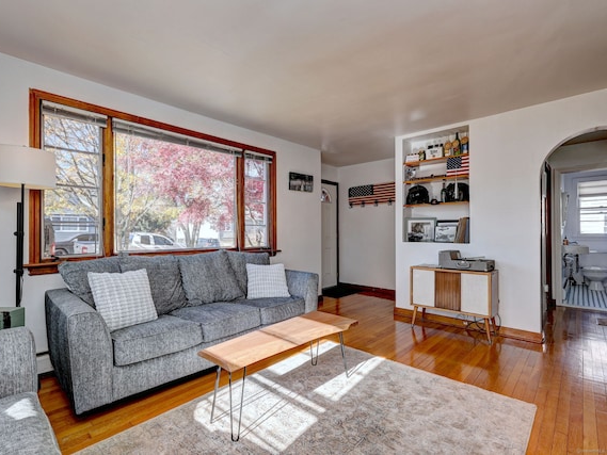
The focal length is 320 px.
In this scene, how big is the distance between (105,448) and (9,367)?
689 millimetres

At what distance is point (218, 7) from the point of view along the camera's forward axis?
1869mm

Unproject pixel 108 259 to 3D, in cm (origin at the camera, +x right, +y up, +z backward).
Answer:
(-168, -27, -266)

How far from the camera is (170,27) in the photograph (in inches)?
80.1

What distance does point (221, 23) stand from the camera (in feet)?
6.61

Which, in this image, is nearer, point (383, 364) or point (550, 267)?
point (383, 364)

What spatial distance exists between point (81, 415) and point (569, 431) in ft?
9.63

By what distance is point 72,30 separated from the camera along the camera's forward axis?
6.73 feet

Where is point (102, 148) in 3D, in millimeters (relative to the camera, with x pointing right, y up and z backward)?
(-1851, 727, -2860)

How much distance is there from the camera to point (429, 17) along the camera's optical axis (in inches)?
79.0

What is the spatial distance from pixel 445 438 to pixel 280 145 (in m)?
3.84

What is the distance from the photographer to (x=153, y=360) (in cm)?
220

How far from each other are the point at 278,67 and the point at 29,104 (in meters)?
2.01

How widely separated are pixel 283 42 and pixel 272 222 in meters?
2.57

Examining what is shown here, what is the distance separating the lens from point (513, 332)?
3601 millimetres

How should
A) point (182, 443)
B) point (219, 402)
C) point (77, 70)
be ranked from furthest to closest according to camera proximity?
point (77, 70), point (219, 402), point (182, 443)

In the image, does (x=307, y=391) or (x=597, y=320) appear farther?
(x=597, y=320)

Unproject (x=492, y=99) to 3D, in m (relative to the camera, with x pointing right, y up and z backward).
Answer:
(1.91, 1.30, -3.31)

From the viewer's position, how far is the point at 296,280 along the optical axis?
3509 millimetres

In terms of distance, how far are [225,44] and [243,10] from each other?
0.39 metres

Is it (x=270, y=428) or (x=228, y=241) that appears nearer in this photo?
(x=270, y=428)

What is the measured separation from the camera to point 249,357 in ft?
6.03

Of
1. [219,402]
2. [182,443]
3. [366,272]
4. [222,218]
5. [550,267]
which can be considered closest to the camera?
[182,443]
